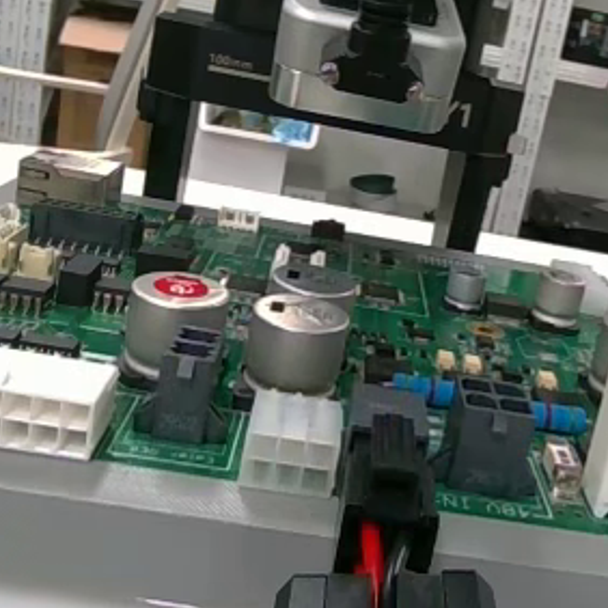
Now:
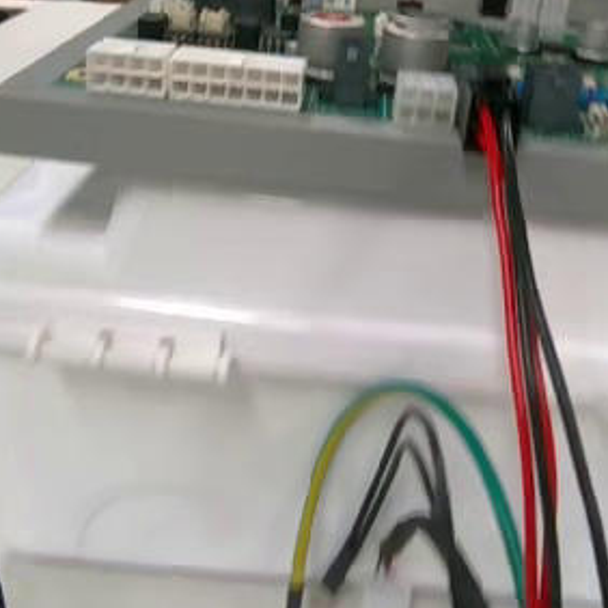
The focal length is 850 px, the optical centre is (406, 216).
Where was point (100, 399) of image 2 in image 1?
out of view
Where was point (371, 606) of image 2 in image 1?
out of view
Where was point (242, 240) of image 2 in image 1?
out of view
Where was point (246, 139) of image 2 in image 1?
out of view
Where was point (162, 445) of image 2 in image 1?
out of view
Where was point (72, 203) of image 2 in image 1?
out of view
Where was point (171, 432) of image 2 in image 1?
out of view
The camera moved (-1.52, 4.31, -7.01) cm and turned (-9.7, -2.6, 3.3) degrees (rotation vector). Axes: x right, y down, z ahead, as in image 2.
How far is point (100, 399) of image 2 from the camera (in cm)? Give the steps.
Same point in image 1: out of view, so can't triangulate
Estimated depth ~ 23.2 cm
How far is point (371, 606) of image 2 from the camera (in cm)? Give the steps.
Same point in image 1: out of view, so can't triangulate
Estimated depth ~ 24.4 cm
